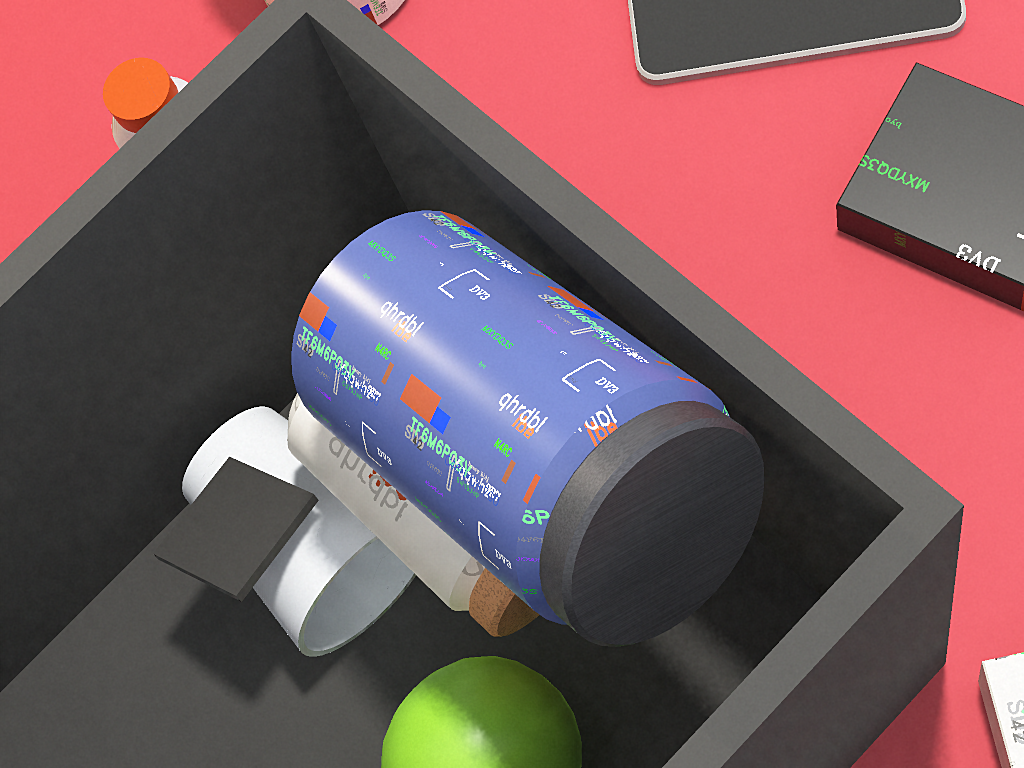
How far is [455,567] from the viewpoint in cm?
74.3

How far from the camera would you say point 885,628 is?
2.152 feet

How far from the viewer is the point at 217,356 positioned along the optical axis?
2.724 feet

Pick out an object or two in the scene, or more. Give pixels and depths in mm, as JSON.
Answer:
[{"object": "jar", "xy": [528, 427], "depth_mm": 609}]

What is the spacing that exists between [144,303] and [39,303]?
0.189ft

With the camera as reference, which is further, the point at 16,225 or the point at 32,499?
the point at 16,225

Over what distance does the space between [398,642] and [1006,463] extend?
265mm

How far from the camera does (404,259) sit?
2.202 feet

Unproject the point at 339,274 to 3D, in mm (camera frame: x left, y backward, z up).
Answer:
(58, -678, 37)

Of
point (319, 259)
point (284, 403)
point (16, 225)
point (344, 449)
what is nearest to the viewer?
point (344, 449)

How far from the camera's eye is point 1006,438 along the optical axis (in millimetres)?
846

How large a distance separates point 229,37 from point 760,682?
50.0 centimetres

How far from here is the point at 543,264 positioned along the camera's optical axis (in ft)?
2.440

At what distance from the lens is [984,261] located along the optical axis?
846 mm

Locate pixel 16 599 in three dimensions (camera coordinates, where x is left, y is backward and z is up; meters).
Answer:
(0.205, -0.838, -0.089)

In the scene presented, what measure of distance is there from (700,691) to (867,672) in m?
0.151

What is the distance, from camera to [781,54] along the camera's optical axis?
91.8cm

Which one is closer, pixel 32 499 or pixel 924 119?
pixel 32 499
